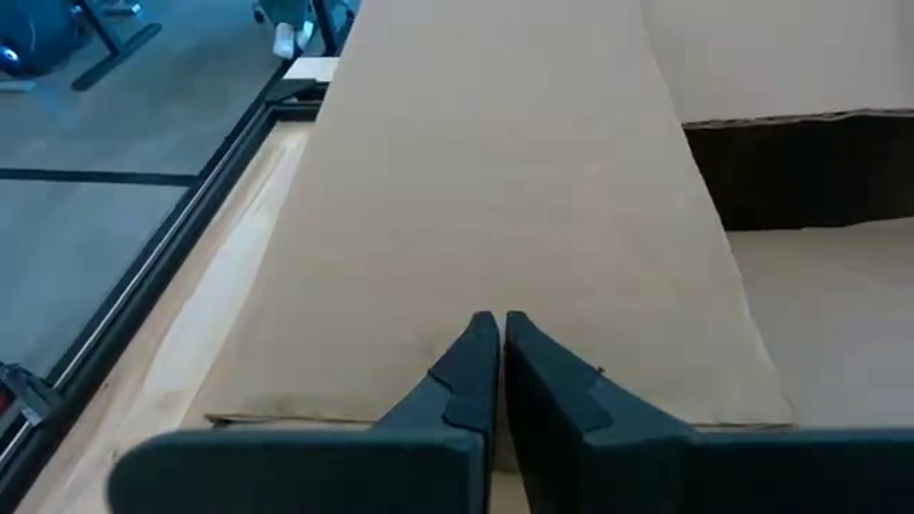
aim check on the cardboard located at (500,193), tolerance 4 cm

Yes

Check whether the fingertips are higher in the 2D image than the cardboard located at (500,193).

No

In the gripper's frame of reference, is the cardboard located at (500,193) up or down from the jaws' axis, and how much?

2.2 cm up

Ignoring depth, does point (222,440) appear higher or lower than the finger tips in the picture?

Lower

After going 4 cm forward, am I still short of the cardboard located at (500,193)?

Yes

